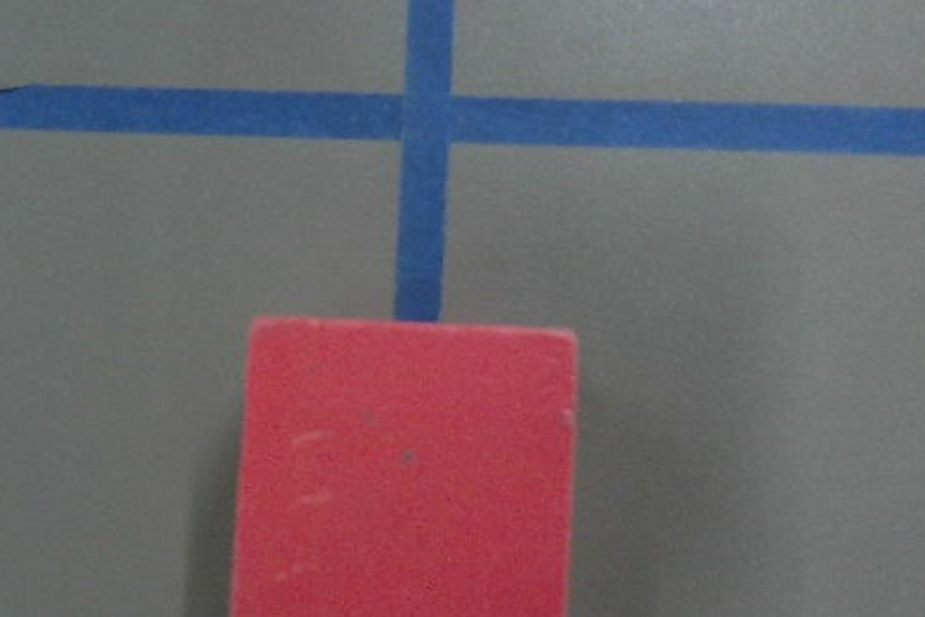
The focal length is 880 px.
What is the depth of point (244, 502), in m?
0.135
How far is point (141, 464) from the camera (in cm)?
18.8
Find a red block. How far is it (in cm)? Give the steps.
Location: (405, 477)
Edges: (240, 476), (570, 494)
Apparent size = √((570 - 240)² + (494 - 476)²) = 330 px
Physical size ≈ 5.0 cm
Distance = focal length × physical size / apparent size = 880 × 5.0 / 330 = 13.3 cm
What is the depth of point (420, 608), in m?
0.132
